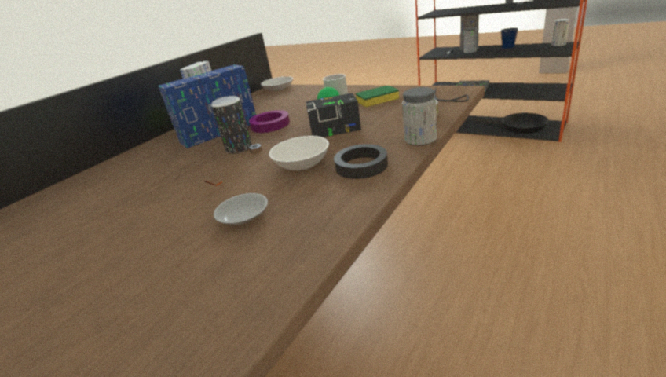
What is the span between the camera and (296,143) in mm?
825

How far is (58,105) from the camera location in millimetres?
885

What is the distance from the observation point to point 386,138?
84.1 centimetres

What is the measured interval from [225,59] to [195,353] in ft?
3.52

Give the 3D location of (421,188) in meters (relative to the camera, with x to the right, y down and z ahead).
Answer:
(0.418, -0.002, 1.790)

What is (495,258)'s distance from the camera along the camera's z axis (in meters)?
1.32

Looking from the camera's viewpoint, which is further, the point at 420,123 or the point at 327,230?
the point at 420,123

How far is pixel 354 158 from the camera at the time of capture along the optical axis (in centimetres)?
77.2

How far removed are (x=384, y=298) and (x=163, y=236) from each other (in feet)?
2.63

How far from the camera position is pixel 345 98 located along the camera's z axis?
0.90m

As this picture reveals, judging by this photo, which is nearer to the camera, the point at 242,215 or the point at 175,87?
the point at 242,215

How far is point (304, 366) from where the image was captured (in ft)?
3.48

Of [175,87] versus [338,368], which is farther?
[338,368]

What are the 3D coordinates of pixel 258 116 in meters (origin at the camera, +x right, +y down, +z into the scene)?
(-0.206, -0.199, 1.050)

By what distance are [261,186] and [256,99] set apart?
66.1cm

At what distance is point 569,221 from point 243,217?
1.31 m

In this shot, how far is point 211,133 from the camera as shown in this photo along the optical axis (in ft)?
3.30
